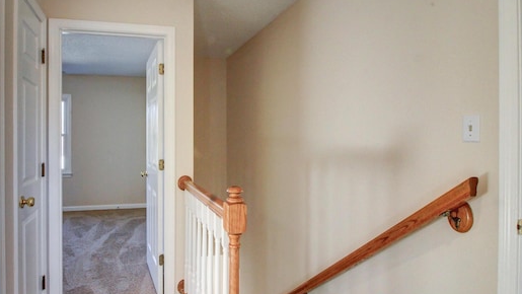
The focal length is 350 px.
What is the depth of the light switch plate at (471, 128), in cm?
146.9
